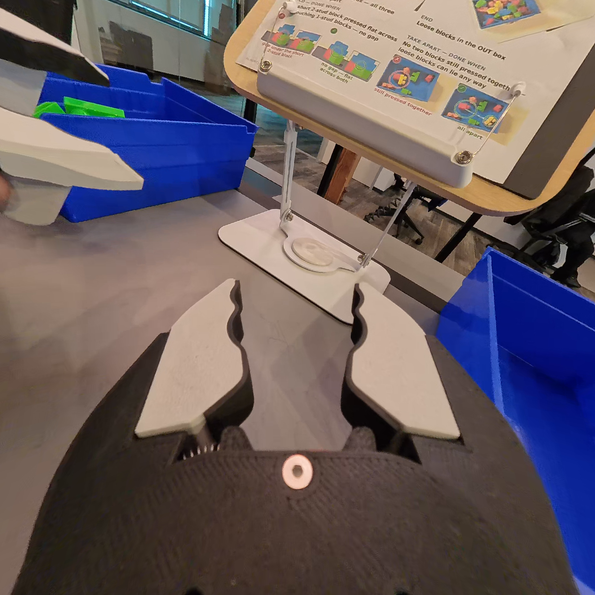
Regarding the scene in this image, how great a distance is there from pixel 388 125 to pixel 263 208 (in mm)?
263

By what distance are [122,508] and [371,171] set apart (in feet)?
13.912

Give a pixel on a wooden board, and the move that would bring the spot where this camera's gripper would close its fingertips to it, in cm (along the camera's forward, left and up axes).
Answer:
[482, 196], offset (5.8, -15.0, 7.5)

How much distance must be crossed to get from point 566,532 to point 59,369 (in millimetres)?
383

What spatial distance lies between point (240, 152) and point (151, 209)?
0.550 ft

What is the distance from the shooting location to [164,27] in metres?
3.972

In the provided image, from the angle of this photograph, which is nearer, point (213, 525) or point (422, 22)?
point (213, 525)

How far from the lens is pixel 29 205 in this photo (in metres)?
0.132

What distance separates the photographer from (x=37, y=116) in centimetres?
25.1

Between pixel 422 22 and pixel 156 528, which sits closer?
pixel 156 528

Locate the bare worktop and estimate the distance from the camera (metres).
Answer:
(129, 289), 0.225 metres

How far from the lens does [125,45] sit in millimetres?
3723

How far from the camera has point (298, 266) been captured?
0.330 metres

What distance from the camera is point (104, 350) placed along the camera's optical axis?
0.181m

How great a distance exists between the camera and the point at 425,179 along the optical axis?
21.2 cm

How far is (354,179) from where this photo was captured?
3840 mm

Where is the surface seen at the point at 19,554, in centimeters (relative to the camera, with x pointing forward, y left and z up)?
(10.9, 12.1, -11.2)

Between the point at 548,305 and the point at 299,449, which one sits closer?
the point at 299,449

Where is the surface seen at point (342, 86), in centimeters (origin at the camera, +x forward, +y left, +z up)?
(23.1, -4.2, 19.5)
